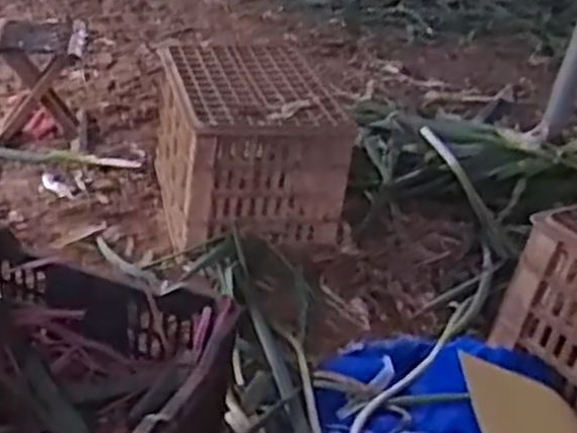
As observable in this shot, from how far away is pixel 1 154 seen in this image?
6.002 ft

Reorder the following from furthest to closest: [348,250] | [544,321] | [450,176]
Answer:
[450,176] → [348,250] → [544,321]

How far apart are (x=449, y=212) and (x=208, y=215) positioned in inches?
26.65

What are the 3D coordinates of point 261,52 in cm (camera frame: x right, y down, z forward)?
(-6.5, -38.4, 183.9)

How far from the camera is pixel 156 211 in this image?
1720mm

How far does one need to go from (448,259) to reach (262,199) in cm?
48.9

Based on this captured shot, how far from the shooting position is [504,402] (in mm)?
1137

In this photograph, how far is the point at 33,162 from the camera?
5.982 feet

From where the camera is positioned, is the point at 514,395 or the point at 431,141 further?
the point at 431,141

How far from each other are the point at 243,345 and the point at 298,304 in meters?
0.195

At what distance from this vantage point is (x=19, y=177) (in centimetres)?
176.1

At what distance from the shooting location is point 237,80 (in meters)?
1.701

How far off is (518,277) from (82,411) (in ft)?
2.472

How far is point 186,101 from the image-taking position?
1549 mm

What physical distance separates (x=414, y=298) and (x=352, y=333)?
18.9cm

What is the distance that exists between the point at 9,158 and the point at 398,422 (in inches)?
45.13

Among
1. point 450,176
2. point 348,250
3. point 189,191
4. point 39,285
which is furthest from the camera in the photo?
point 450,176

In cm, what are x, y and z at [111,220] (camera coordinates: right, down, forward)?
(-38.1, 0.8, 165.2)

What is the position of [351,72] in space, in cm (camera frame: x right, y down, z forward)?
(21.3, -49.4, 273.2)

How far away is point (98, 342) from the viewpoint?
3.593 ft

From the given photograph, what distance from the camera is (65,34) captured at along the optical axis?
6.415 ft

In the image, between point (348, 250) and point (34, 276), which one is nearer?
point (34, 276)

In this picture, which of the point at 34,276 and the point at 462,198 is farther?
the point at 462,198
